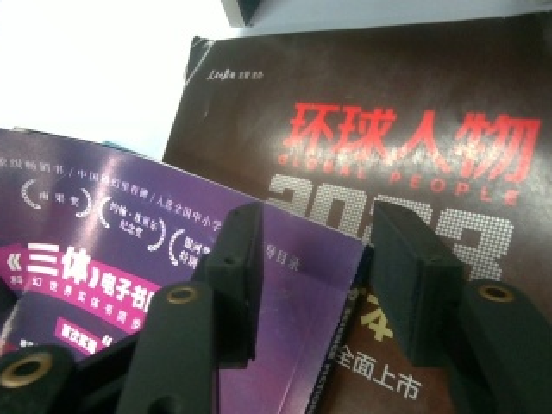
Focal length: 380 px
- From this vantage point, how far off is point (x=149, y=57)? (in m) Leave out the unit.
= 0.217
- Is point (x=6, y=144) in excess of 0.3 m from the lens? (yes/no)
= No
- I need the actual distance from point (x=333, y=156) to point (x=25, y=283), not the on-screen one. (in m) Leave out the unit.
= 0.161
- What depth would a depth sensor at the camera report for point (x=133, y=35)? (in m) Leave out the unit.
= 0.234
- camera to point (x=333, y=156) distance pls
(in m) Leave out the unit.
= 0.126
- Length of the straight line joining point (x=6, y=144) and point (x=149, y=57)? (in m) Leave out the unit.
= 0.090
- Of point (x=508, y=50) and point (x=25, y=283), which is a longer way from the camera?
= point (x=25, y=283)
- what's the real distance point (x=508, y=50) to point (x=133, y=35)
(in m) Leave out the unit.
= 0.211
